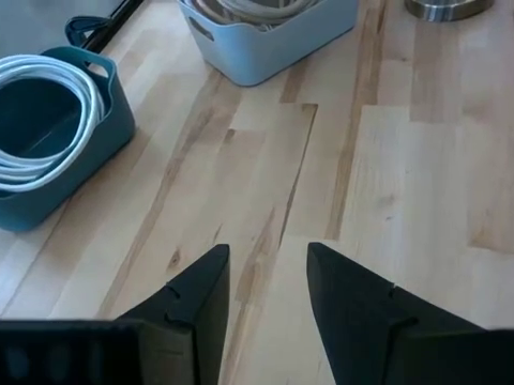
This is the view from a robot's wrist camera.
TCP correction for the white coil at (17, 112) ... 27.1 centimetres left, then 0.9 centimetres up
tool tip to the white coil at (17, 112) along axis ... 32.2 centimetres
